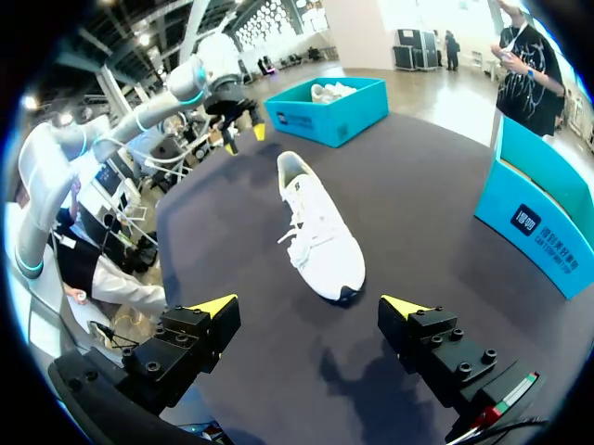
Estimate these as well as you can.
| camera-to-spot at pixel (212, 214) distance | 53 cm. |
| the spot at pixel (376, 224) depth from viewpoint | 36 cm. |
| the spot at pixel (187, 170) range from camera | 256 cm. |
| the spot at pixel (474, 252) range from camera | 26 cm. |
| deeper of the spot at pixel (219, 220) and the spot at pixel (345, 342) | The spot at pixel (219, 220). |
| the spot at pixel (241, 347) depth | 29 cm. |
